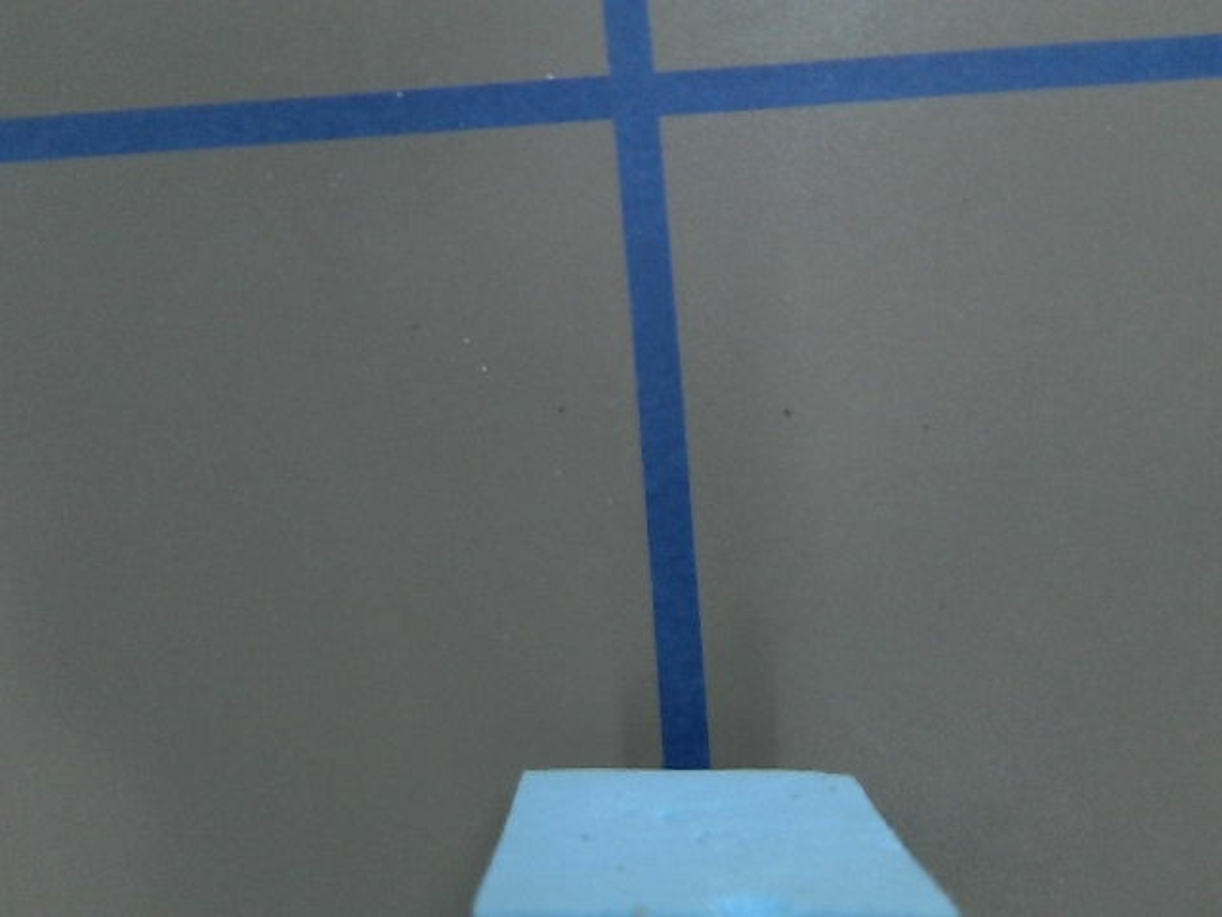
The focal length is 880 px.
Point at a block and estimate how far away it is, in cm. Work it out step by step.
Location: (596, 841)
Endpoints: (501, 843), (900, 843)
Apparent span = 900 - 501 = 399 px
Real span ~ 6.0 cm
Depth = focal length * real span / apparent span = 880 * 6.0 / 399 = 13.2 cm
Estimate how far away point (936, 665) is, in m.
0.193
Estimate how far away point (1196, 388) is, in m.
0.197
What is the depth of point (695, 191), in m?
0.198
